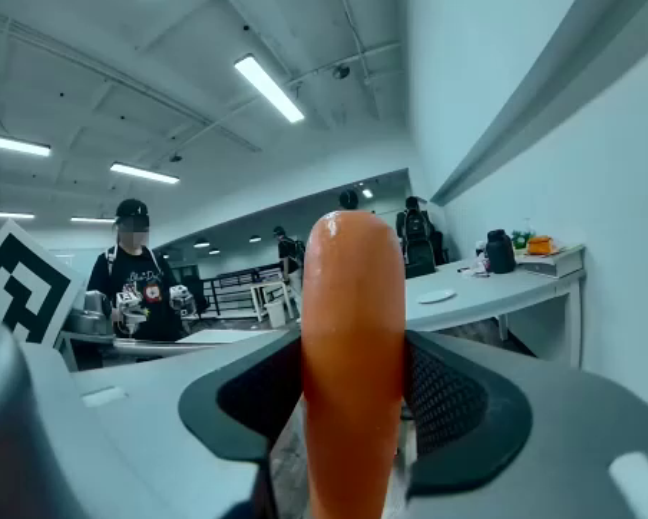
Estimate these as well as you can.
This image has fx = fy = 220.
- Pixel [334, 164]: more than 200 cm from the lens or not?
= Yes
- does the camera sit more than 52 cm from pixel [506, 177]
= Yes
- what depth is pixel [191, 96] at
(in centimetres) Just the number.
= 209.7
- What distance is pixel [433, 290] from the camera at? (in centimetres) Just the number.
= 101.0
